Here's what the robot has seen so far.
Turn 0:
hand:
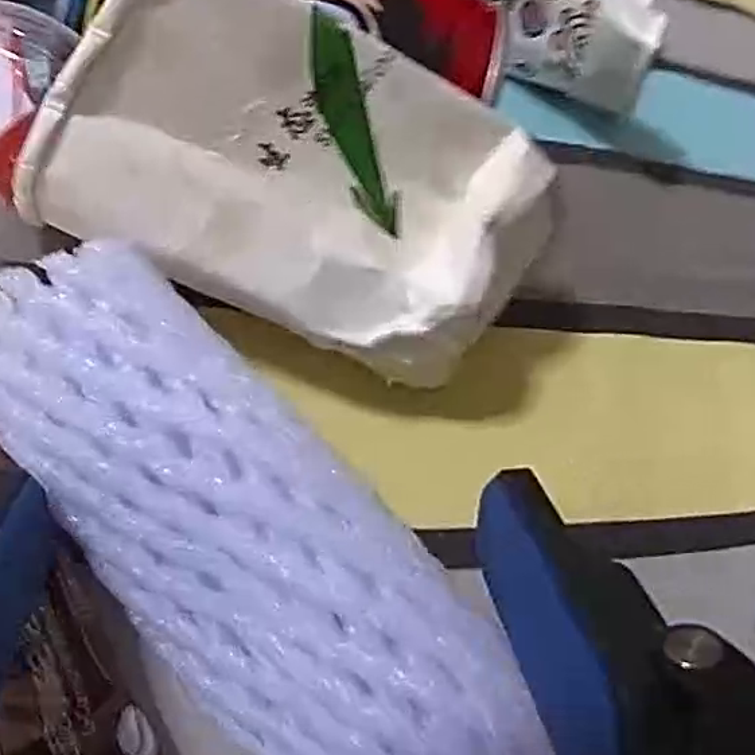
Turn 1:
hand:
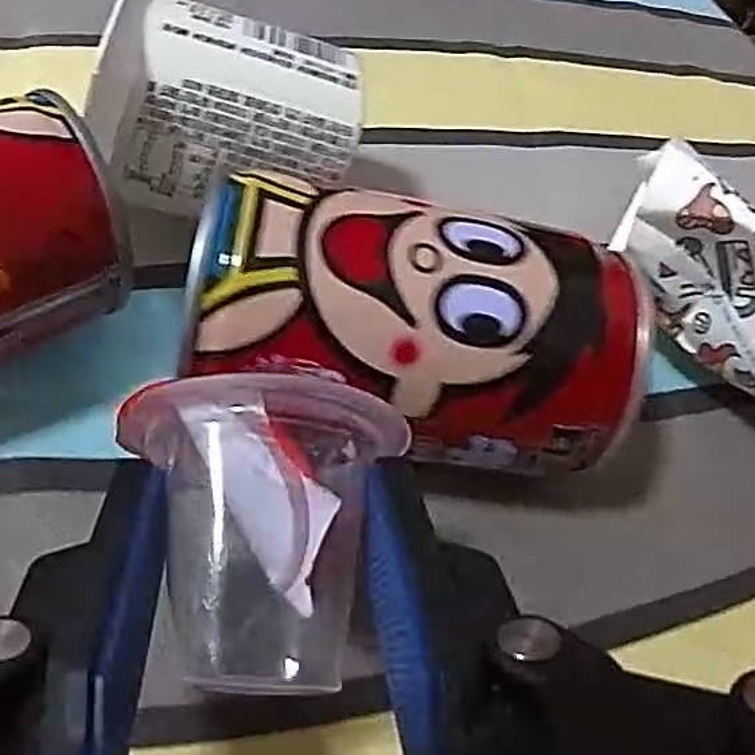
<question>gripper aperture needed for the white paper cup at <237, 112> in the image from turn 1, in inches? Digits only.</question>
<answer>2.2</answer>
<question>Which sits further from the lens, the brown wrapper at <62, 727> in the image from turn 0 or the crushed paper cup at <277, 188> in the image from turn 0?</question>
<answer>crushed paper cup</answer>
